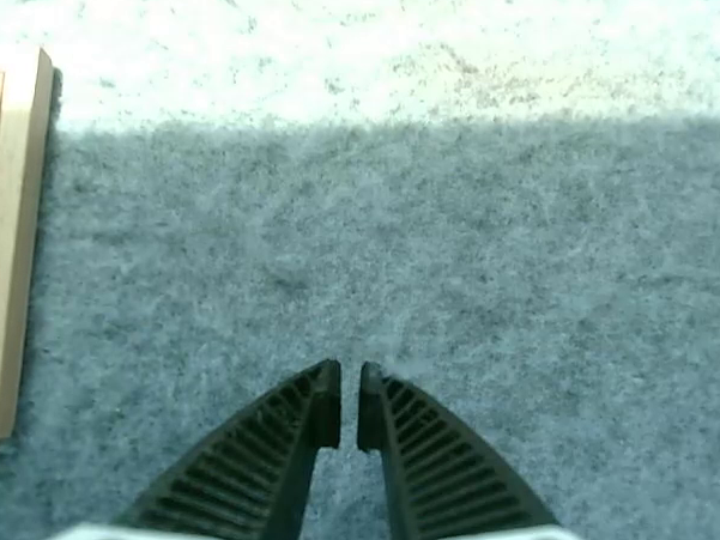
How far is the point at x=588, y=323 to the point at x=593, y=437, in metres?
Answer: 0.031 metres
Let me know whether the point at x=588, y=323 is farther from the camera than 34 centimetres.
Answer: No
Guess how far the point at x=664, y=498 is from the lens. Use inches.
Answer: 5.4 inches
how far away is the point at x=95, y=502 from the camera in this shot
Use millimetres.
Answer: 142 millimetres
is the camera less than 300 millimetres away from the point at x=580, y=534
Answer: Yes
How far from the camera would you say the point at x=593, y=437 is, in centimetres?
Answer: 14.3 centimetres
